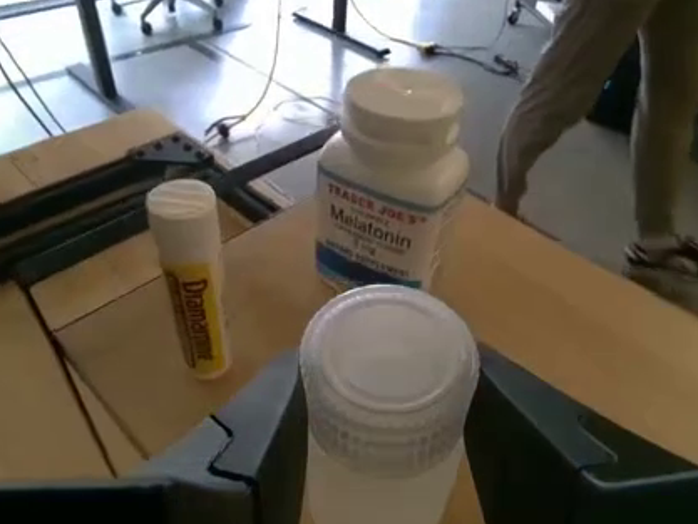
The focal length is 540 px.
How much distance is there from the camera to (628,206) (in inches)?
77.02

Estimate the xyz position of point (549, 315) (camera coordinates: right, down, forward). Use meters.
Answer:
(0.081, 0.022, 0.220)

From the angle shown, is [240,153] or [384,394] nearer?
[384,394]

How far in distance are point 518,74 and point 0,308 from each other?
281.8 centimetres

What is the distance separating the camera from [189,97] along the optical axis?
233.6 cm

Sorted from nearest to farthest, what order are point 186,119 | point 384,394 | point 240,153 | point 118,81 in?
1. point 384,394
2. point 240,153
3. point 186,119
4. point 118,81

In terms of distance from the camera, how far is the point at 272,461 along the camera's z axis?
67 millimetres

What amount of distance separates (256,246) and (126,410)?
88mm

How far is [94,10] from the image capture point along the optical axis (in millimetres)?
2014

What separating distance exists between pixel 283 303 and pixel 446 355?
127 mm

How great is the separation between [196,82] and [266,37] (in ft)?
2.015

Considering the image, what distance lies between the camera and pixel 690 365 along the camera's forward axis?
0.679ft

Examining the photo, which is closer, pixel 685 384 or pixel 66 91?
pixel 685 384

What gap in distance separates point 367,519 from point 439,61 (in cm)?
295.8

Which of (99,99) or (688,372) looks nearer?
(688,372)

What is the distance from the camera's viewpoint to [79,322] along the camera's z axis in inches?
7.88

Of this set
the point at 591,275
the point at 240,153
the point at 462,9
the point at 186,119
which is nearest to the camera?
the point at 591,275

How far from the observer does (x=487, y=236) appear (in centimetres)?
25.4

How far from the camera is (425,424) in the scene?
0.087 metres

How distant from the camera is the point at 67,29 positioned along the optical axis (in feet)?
8.993

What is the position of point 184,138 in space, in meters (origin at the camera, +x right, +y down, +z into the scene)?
(-0.166, -0.125, 0.546)

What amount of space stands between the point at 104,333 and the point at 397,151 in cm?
12.5

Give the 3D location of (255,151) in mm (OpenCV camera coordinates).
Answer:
(-358, -420, 2066)
